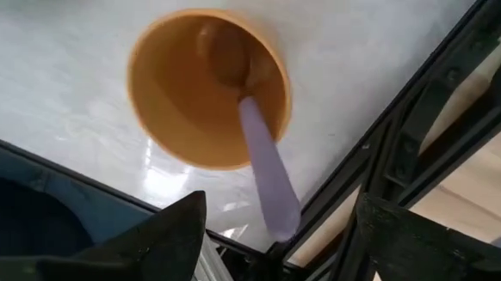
In the tool frame, the spoon at [231, 64] is offset from the fingertips by 3.1 cm to the left, 4.7 cm up and 13.2 cm forward.
